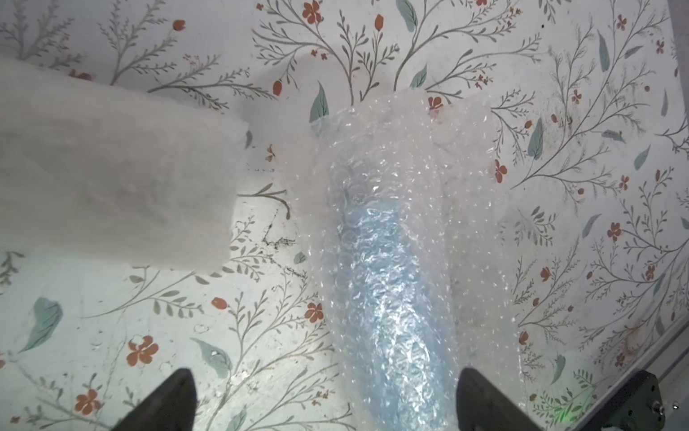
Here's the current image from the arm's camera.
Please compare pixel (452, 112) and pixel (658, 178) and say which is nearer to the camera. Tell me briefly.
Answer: Pixel (452, 112) is closer.
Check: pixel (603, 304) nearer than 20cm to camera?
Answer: no
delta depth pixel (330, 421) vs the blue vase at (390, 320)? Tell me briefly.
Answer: 4cm, approximately.
